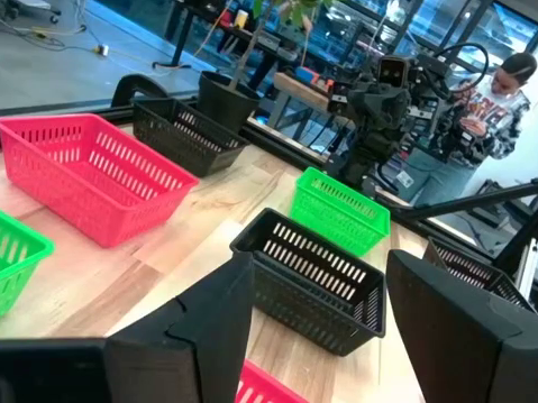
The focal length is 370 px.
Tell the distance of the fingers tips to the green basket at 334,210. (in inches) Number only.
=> 16.3
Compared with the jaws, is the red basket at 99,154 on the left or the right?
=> left
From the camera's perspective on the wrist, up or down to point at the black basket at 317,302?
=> down
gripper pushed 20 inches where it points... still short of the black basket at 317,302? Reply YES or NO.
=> NO
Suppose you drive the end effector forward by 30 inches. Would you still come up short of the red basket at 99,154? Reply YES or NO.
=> NO
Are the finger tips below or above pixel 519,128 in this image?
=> below
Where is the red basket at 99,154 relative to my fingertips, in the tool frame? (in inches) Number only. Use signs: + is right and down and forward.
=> [-8.9, 1.3, 12.4]
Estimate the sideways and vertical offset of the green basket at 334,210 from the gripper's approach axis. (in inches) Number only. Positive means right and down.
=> [2.2, 5.1]
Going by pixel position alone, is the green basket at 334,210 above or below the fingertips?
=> above
